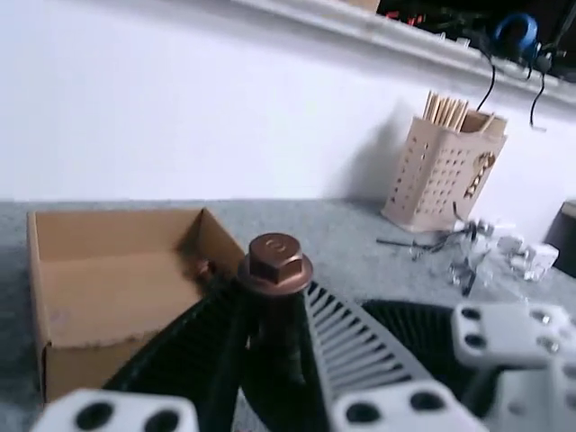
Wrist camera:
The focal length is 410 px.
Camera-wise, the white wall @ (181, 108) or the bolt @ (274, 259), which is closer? The bolt is in front.
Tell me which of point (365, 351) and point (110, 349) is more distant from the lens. Point (110, 349), by depth.
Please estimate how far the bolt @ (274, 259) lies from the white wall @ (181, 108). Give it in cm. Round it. About 38 cm, straight-line.
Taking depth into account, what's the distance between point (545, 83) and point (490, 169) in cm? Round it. Approximately 24 cm.
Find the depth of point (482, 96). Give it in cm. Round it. 70 cm, roughly.
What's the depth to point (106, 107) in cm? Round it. Roughly 42 cm.
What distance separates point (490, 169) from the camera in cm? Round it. Maybe 62 cm.
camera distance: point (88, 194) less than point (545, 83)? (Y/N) Y
